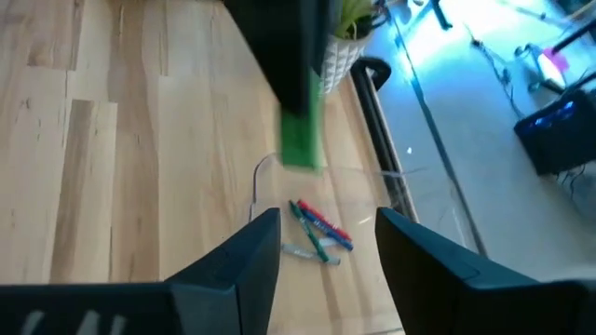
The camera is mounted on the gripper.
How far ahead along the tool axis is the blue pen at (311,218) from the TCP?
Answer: 25.0 cm.
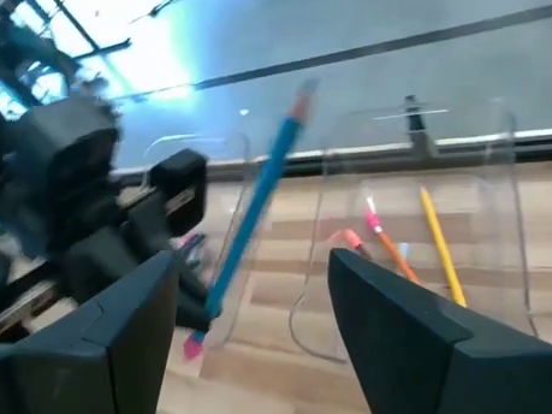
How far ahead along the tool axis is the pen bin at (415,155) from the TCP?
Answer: 35.7 cm.
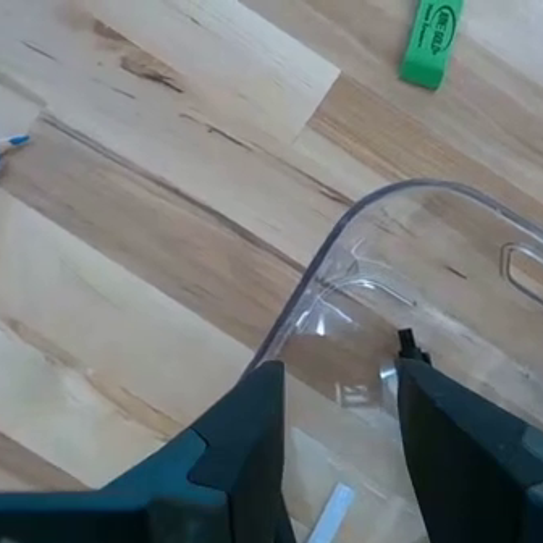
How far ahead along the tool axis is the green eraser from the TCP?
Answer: 17.0 cm.
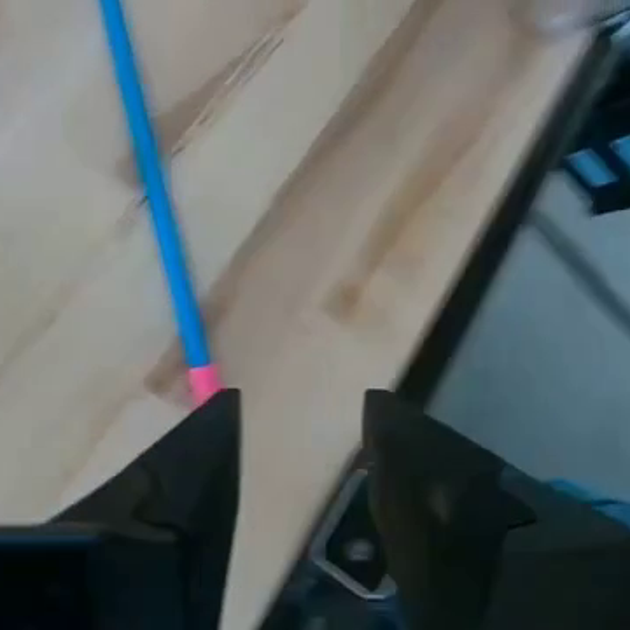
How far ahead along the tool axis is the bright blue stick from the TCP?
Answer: 10.5 cm.
